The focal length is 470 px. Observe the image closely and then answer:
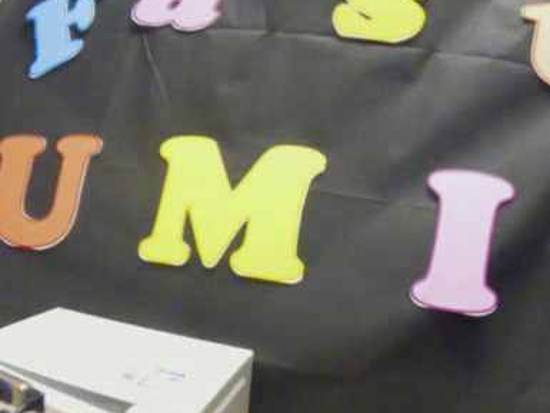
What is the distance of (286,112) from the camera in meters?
0.937

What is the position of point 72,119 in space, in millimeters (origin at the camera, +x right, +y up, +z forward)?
(-486, 267, 1013)

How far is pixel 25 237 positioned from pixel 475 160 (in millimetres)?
1021

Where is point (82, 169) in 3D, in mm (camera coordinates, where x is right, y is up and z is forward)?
(-442, 123, 996)

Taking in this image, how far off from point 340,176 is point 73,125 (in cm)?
64.1

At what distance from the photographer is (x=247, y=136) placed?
951 mm

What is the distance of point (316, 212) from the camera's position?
902 mm

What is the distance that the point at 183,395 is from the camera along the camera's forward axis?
21.56 inches

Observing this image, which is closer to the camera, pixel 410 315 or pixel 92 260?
pixel 410 315

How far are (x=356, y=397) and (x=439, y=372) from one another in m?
0.178

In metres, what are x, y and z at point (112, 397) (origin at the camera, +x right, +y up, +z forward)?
(-0.219, -0.254, 0.512)

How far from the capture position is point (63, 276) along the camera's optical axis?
3.218ft

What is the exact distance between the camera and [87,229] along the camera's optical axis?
3.207 feet

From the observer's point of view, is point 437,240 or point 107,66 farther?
point 107,66

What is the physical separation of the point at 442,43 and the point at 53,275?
101.6 centimetres

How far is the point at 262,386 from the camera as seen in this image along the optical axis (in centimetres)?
86.2

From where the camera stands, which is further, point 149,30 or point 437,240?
point 149,30

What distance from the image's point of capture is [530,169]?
0.792m

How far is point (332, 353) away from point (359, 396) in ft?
0.380

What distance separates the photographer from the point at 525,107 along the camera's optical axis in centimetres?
82.6

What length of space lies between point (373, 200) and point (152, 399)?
1.886ft
